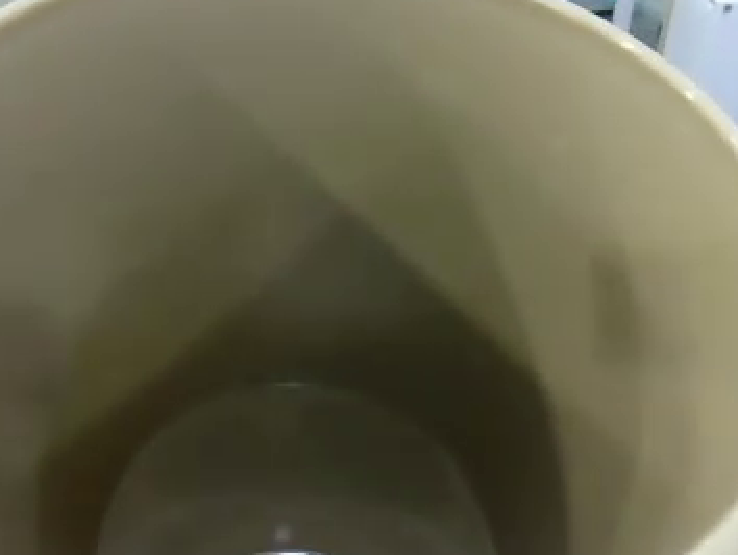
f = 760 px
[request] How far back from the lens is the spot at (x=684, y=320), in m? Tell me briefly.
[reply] Estimated at 0.093 metres.
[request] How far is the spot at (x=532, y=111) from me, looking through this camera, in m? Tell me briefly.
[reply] I'd estimate 0.111 metres.
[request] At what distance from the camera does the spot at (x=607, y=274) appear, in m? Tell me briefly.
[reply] Looks like 0.108 metres.
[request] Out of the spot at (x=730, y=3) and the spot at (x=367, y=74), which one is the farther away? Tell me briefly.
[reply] The spot at (x=730, y=3) is further.
